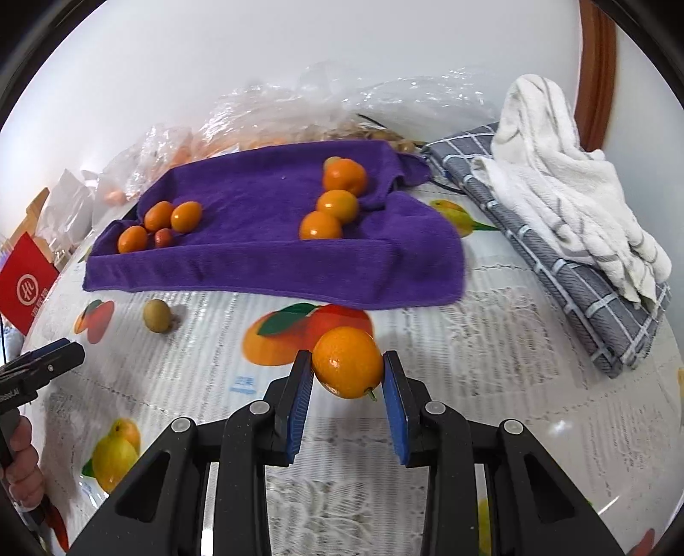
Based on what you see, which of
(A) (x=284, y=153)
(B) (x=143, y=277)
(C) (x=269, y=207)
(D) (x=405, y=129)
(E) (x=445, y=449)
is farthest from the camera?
(D) (x=405, y=129)

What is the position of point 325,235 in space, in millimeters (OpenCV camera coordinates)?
(-15, -39, 182)

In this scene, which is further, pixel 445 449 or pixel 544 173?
pixel 544 173

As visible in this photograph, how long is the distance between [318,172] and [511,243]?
0.758 feet

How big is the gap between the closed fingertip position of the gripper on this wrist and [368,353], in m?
0.026

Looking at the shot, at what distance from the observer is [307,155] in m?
0.298

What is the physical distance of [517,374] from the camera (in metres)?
0.130

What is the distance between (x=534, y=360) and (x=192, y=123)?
598 millimetres

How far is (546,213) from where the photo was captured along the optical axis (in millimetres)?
168

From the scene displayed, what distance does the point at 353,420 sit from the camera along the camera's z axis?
0.126m

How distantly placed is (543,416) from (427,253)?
4.97 inches

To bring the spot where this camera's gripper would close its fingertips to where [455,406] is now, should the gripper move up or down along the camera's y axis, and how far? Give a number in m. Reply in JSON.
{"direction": "down", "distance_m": 0.026}

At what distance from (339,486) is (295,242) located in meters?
0.142

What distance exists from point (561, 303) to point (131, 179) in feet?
1.960

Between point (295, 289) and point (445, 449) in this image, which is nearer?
point (445, 449)

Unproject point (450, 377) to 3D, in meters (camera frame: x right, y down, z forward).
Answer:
(0.059, 0.049, 0.136)

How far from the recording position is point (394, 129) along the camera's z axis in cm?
33.1

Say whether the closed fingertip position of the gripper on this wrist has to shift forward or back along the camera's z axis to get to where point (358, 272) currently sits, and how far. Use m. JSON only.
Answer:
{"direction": "forward", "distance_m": 0.032}

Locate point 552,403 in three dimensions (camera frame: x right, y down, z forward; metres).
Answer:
(0.125, 0.069, 0.113)

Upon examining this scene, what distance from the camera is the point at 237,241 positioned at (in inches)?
8.79

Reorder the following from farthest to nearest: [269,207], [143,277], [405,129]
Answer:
[405,129]
[269,207]
[143,277]

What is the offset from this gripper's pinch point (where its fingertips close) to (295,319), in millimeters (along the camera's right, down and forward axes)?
(-35, -18, 40)

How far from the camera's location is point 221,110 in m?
0.312

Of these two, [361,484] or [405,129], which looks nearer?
[361,484]

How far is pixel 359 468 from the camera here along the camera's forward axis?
0.109m

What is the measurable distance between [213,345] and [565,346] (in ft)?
0.800

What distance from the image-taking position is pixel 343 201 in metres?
0.206
